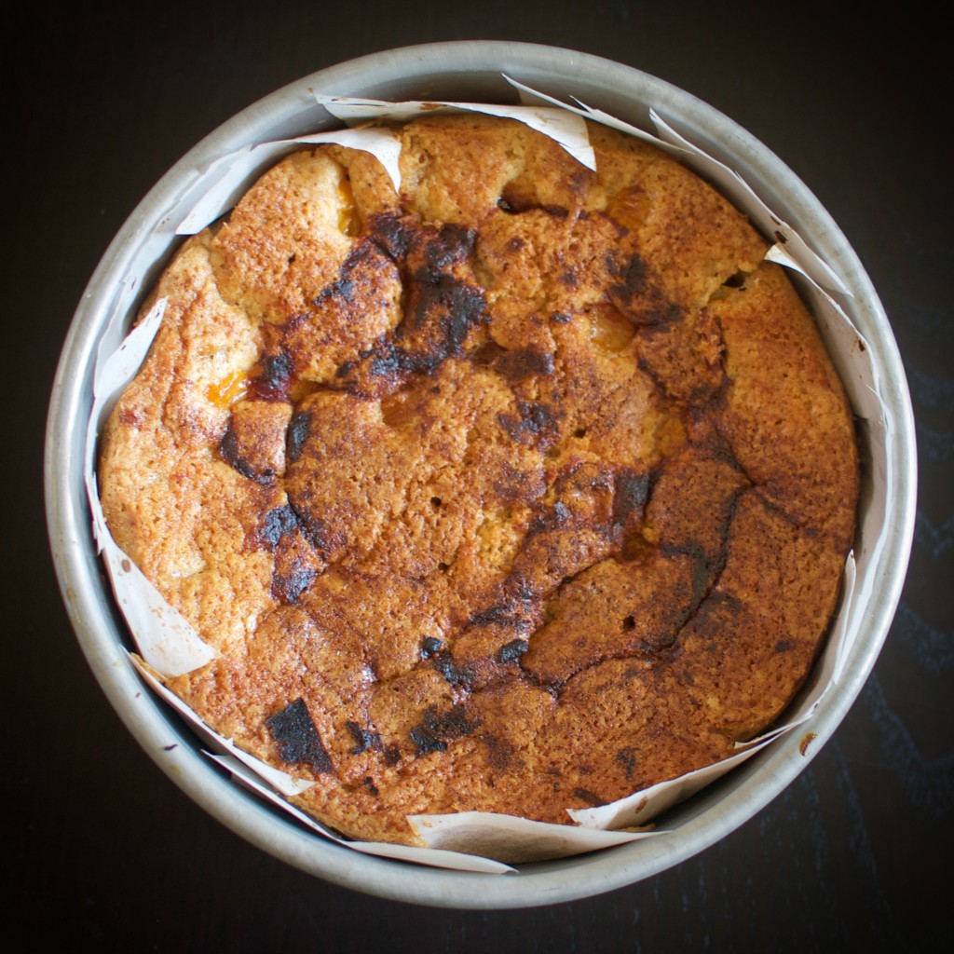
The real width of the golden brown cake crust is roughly 19.2 centimeters.
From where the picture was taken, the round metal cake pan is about 33.6 centimeters away.
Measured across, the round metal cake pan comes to 21.5 centimeters.
